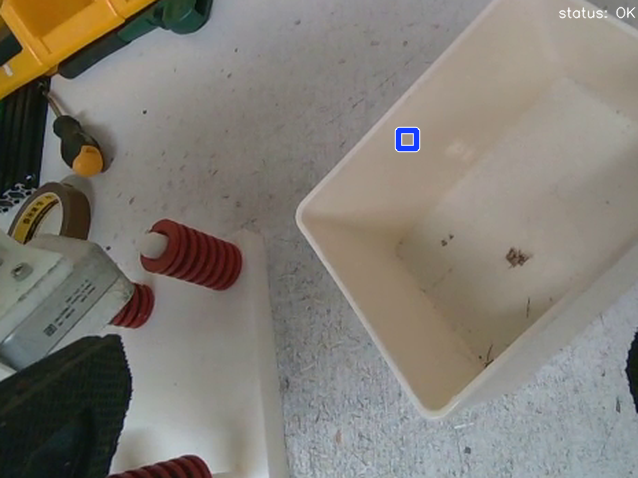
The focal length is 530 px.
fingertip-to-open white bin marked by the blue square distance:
6.1 in
